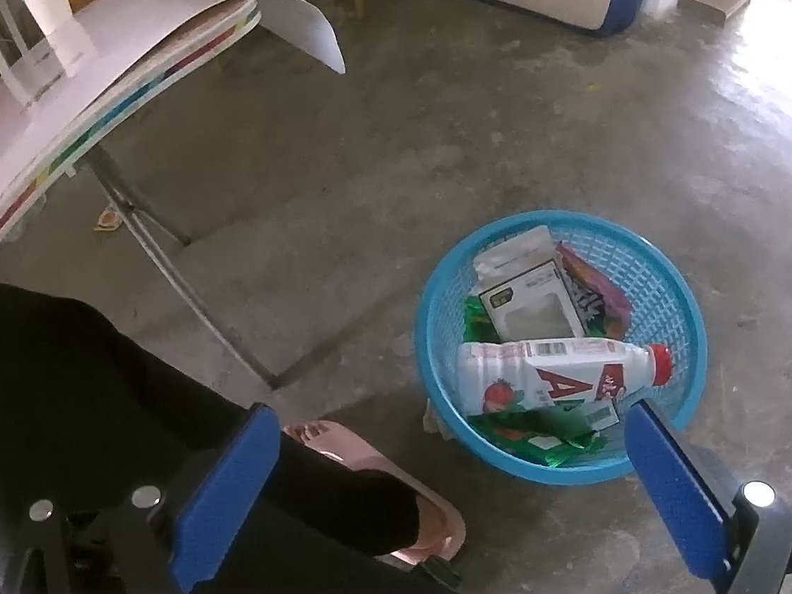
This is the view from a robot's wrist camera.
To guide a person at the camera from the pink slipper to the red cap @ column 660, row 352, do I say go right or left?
Right
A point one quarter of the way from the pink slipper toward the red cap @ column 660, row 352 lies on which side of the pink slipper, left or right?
Right
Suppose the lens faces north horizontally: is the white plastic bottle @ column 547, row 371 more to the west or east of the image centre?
East
